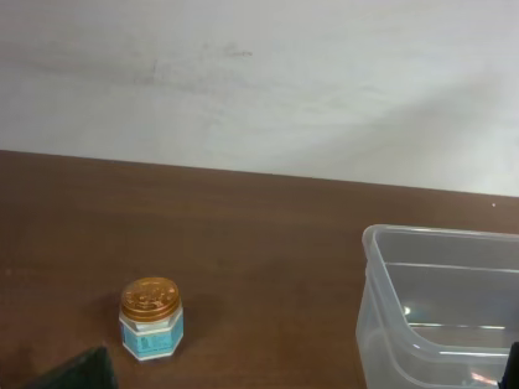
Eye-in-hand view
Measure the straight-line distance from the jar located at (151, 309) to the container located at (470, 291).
approx. 25.8 cm
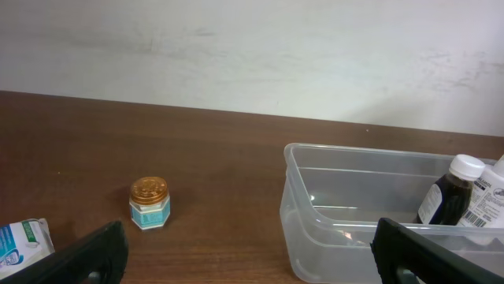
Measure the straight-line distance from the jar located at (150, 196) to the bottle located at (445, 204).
approx. 35.5 cm
